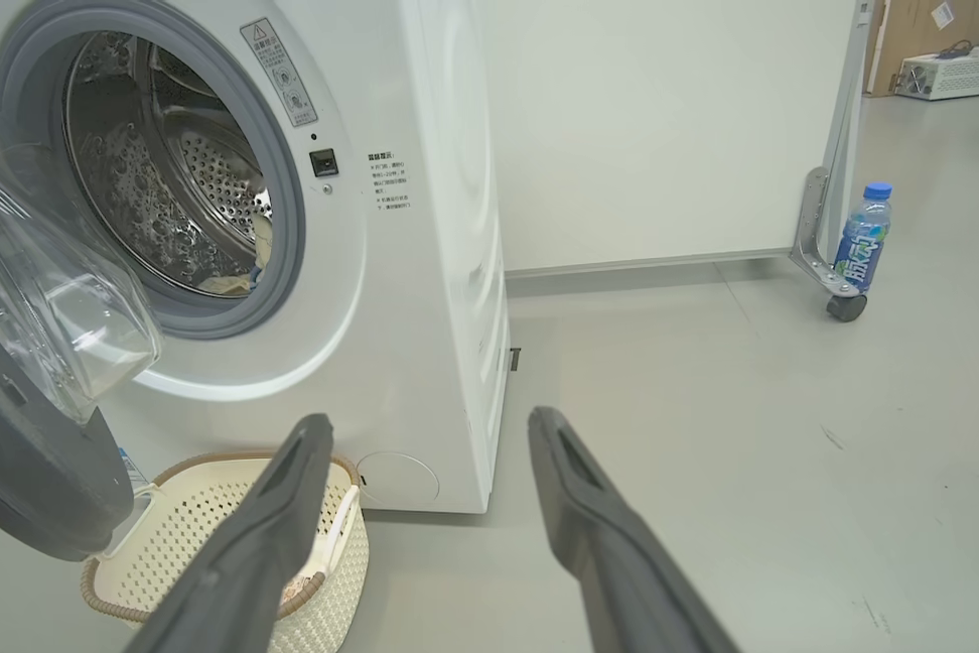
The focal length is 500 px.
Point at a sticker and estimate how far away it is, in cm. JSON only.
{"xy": [390, 182], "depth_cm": 40.5}
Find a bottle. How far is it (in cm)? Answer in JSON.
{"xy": [864, 235], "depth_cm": 88.4}
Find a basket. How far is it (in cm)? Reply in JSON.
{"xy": [197, 490], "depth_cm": 65.4}
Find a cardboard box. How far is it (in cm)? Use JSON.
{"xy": [910, 36], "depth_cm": 204.5}
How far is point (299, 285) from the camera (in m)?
0.503
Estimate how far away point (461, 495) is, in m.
0.612
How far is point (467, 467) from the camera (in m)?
0.581
